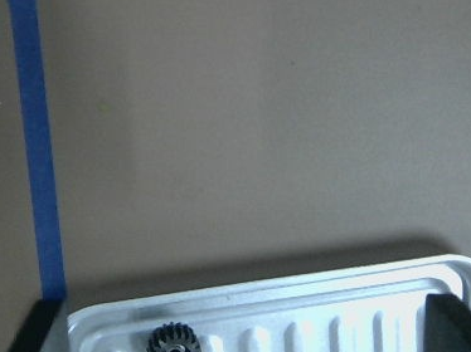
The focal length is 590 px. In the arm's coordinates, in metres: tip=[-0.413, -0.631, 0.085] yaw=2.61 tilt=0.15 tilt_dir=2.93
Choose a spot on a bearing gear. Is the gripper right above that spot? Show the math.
Bearing gear: at (175, 351)
Spot straight below the gripper: (201, 228)
Gap right in the image ≈ -0.012 m
Gap up in the image ≈ -0.048 m
Image right, in the arm's axes = (cos(yaw), sin(yaw)) = (cos(2.61), sin(2.61)) = (-0.862, 0.507)
Image up, in the arm's axes = (-sin(yaw), cos(yaw)) = (-0.507, -0.862)
Move = gap right × image right + gap up × image up = -0.012 × (-0.862, 0.507) + (-0.048) × (-0.507, -0.862) = (0.035, 0.035) m
Goal = tip + move = (-0.413, -0.631) + (0.035, 0.035) = (-0.378, -0.596) m
Length of the move = √(0.035² + 0.035²) = 0.049 m
Lined up (within 0.02 m)? 0.049 ≥ 0.02, so no
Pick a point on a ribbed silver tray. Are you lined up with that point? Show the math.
Ribbed silver tray: at (331, 335)
Spot straight below the gripper: (201, 228)
Gap right in the image ≈ 0.056 m
Gap up in the image ≈ -0.050 m
Image right, in the arm's axes = (cos(yaw), sin(yaw)) = (cos(2.61), sin(2.61)) = (-0.862, 0.507)
Image up, in the arm's axes = (-sin(yaw), cos(yaw)) = (-0.507, -0.862)
Move = gap right × image right + gap up × image up = 0.056 × (-0.862, 0.507) + (-0.050) × (-0.507, -0.862) = (-0.023, 0.071) m
Goal = tip + move = (-0.413, -0.631) + (-0.023, 0.071) = (-0.436, -0.560) m
Length of the move = √((-0.023)² + 0.071²) = 0.075 m
Lined up (within 0.02 m)? 0.075 ≥ 0.02, so no
